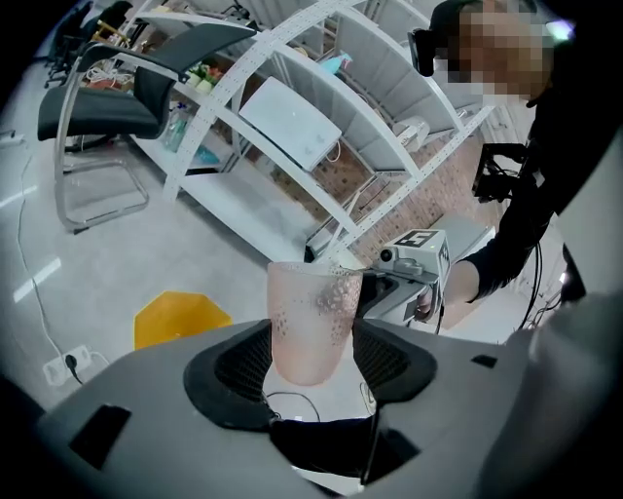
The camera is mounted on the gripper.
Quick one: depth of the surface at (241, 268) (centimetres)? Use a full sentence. The range from the camera to the surface at (241, 268) is 80.1 cm.
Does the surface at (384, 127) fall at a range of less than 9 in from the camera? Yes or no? no
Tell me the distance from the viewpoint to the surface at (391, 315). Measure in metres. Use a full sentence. In camera coordinates, the surface at (391, 315) has a depth of 0.117 m.
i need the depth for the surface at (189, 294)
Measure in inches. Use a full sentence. The estimated depth of the surface at (189, 294) from the camera is 10.6 in.
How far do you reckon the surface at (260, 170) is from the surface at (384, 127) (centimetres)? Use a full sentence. distance from the surface at (260, 170) to the surface at (384, 127) is roughly 105.1 cm
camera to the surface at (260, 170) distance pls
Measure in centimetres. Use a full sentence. In camera coordinates, the surface at (260, 170) has a depth of 118.0 cm.
